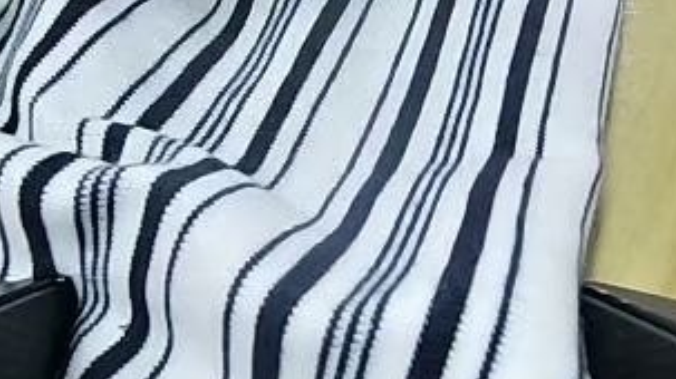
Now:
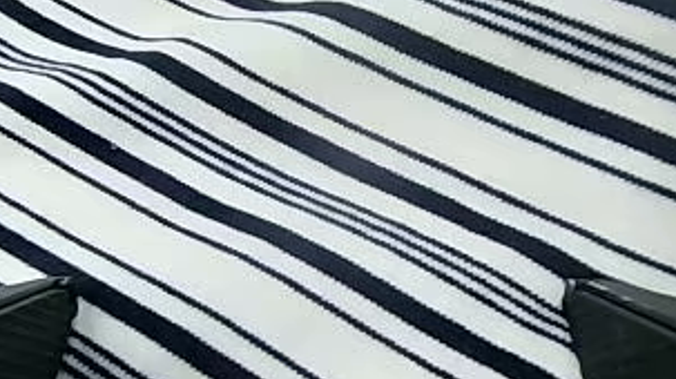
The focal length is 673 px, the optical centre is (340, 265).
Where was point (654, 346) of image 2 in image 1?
on the gripper
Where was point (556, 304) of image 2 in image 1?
moved
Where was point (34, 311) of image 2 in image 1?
on the gripper
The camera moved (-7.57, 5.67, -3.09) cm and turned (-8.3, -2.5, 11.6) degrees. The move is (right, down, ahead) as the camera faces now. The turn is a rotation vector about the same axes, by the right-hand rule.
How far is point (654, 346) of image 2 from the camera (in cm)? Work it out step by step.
Match in image 1: it moves with the camera, so can't triangulate
Estimated depth ~ 7.1 cm
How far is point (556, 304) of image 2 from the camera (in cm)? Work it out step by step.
Match in image 1: it moved, so can't triangulate
Estimated depth ~ 9.1 cm
